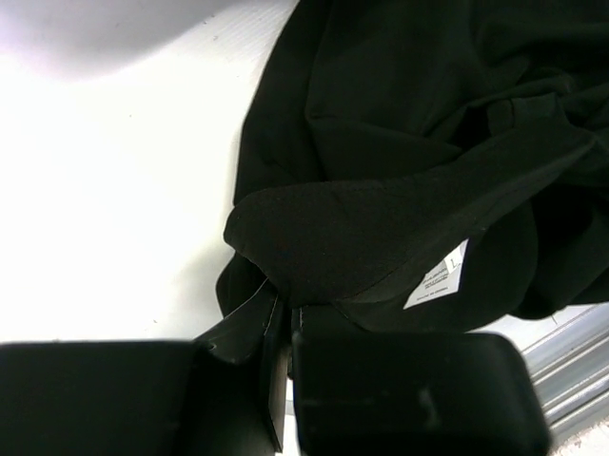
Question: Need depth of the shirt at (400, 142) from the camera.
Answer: 0.236 metres.

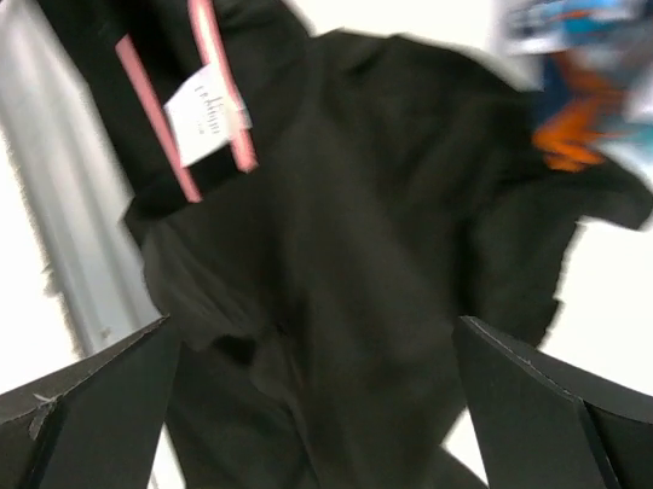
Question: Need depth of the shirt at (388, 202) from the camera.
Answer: 0.359 metres.

